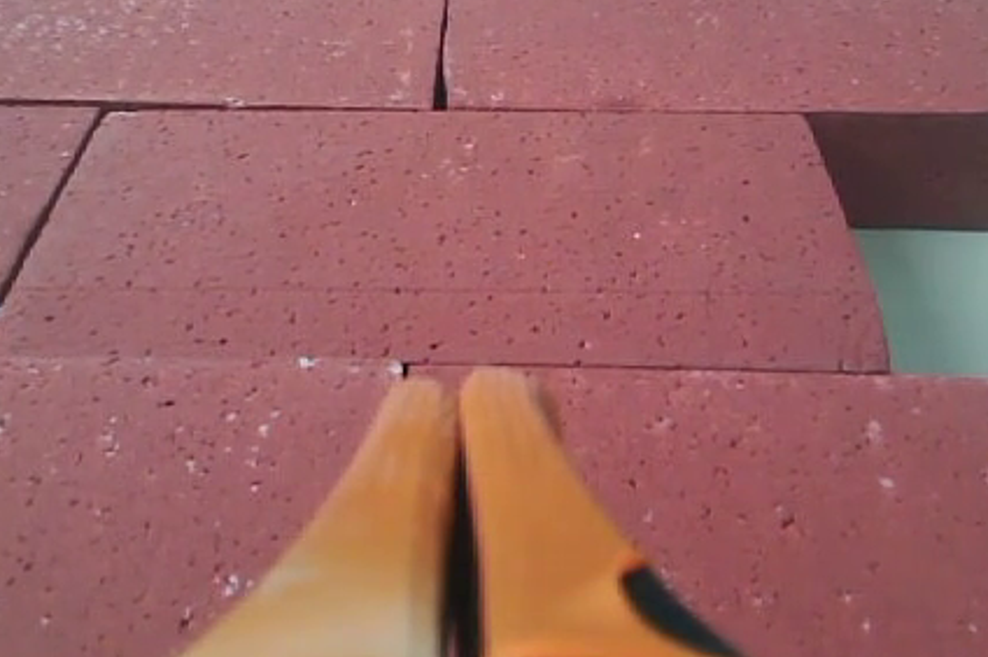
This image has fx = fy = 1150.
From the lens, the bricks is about 33.7 cm away.
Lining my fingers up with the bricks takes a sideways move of 0.9 cm to the left.
